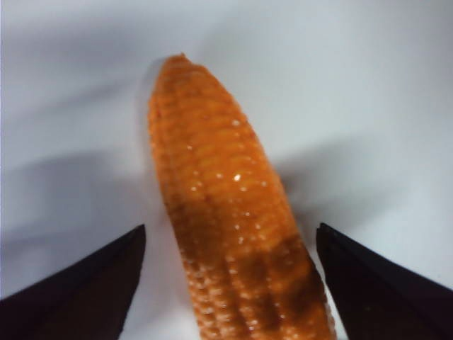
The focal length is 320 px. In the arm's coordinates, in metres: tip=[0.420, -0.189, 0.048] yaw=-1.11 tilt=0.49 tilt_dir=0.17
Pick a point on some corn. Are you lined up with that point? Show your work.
Corn: at (226, 213)
Spot straight below the gripper: (231, 235)
Gap right in the image ≈ -0.005 m
Gap up in the image ≈ 0.009 m
Image right, in the arm's axes = (cos(yaw), sin(yaw)) = (cos(-1.11), sin(-1.11)) = (0.445, -0.896)
Image up, in the arm's axes = (-sin(yaw), cos(yaw)) = (0.896, 0.445)
Move = gap right × image right + gap up × image up = -0.005 × (0.445, -0.896) + 0.009 × (0.896, 0.445) = (0.006, 0.008) m
New position = tip + move = (0.420, -0.189) + (0.006, 0.008) = (0.426, -0.181) m
Length of the move = √(0.006² + 0.008²) = 0.010 m
Lined up (within 0.02 m)? 0.010 < 0.02, so yes
